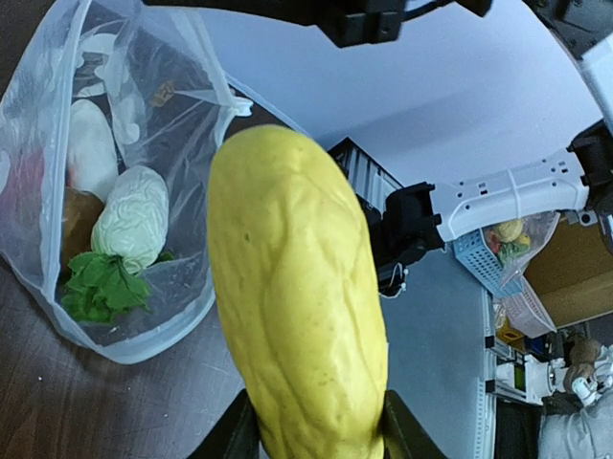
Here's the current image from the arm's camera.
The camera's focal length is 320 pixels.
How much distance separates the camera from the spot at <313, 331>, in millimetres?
roughly 70 millimetres
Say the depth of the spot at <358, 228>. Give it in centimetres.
roughly 8.1 centimetres
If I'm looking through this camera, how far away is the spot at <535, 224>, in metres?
roughly 0.584 metres
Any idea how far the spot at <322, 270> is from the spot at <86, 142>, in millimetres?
roughly 241 millimetres
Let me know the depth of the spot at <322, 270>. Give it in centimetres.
roughly 7.2 centimetres
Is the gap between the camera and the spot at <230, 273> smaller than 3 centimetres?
no
